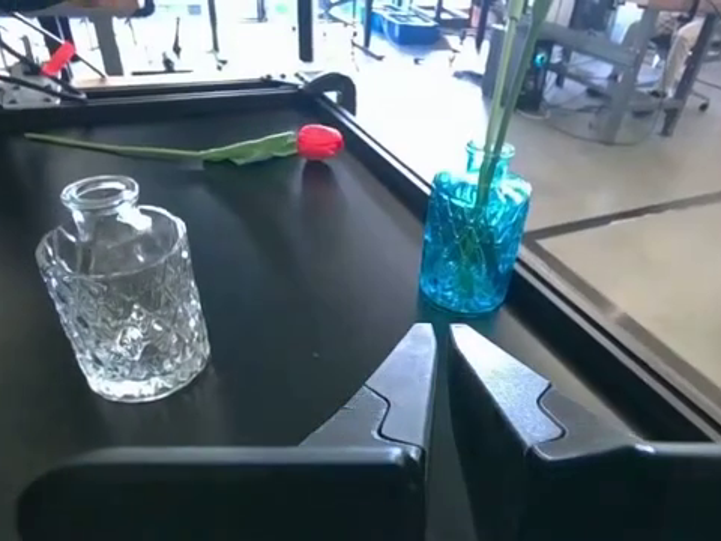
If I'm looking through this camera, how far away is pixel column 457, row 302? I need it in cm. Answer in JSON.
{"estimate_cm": 32.0}

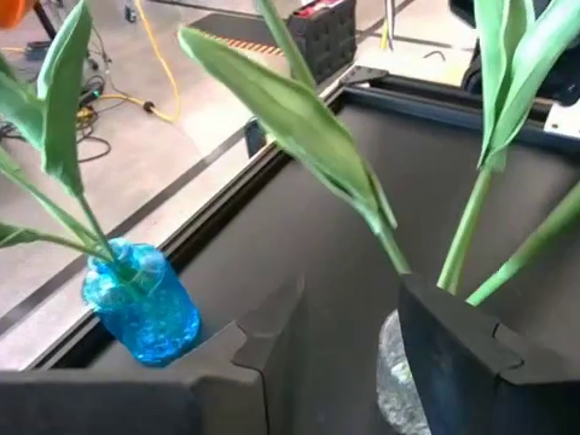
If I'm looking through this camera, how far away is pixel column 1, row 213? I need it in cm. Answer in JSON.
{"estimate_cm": 190.2}

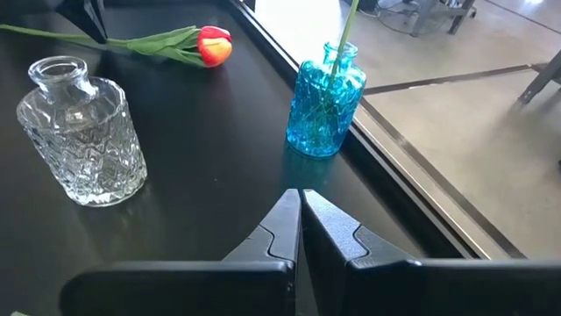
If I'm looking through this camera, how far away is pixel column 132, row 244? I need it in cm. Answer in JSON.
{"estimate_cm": 21.2}

